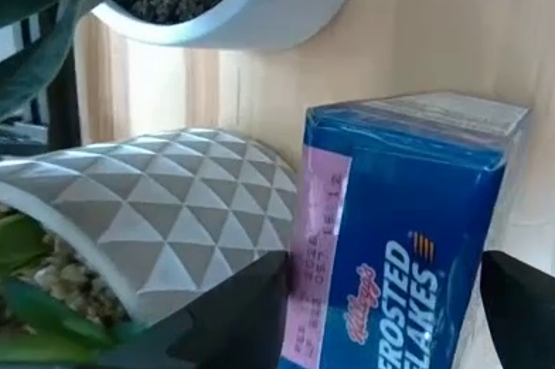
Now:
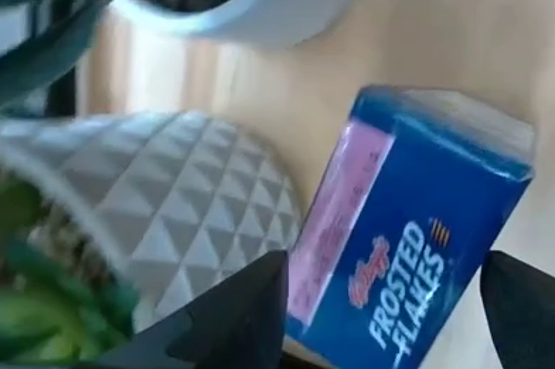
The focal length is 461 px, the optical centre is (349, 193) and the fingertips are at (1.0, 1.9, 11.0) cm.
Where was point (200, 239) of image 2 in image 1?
[216, 261]
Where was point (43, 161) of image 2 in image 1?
[37, 197]
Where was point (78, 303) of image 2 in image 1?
[90, 345]
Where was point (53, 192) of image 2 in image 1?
[52, 228]
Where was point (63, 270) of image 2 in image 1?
[70, 312]
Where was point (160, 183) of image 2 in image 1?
[167, 206]
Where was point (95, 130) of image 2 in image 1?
[92, 157]
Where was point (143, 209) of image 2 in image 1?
[151, 237]
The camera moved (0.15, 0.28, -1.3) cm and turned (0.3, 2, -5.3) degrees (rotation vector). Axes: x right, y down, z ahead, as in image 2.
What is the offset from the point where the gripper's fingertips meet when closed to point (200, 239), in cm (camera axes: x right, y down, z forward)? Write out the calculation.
Match in image 1: (216, 261)
Lens distortion: small
Without the rotation = (216, 261) rotated by (-0.3, -2, 5.3) degrees = (192, 251)
Disparity in y = 251 - 239 = 12 px
Pixels from centre = 251 - 193 = 58 px
Depth = (focal length · move down - pixels from centre · move ahead) / disparity = (461 · 0.28 - 58 · (-1.3)) / 12 = (129.08 - (-75.4)) / 12 = 204.48 / 12 = 17.0 cm
Right of the camera = (x - centre x) · depth / focal length = (200 - 349) · 17.0 / 461 = -5.5 cm
Down from the camera = (y - centre y) · depth / focal length = (239 - 193) · 17.0 / 461 = 1.7 cm
Offset = (right, down, depth) - fingertips = (-5.5, 1.7, 17.0) - (1.0, 1.9, 11.0) = (-6.5, -0.2, 6.0) cm
Would closing now pinch that exact spot? no
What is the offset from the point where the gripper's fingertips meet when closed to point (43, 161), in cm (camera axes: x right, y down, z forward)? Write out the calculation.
Match in image 1: (37, 197)
Lens distortion: small
Without the rotation = (37, 197) rotated by (-0.3, -2, 5.3) degrees = (14, 169)
Disparity in x = 14 - 43 = -29 px
Pixels from centre = 14 - 349 = -335 px
Depth = (focal length · move right - pixels from centre · move ahead) / disparity = (461 · 0.15 - (-335) · (-1.3)) / (-29) = (69.15 - 435.5) / (-29) = -366.35 / (-29) = 12.6 cm
Right of the camera ≈ -8.5 cm
Down from the camera ≈ -0.9 cm
Offset = (right, down, depth) - fingertips = (-8.5, -0.9, 12.6) - (1.0, 1.9, 11.0) = (-9.5, -2.8, 1.6) cm
Would closing now pinch that exact spot? no
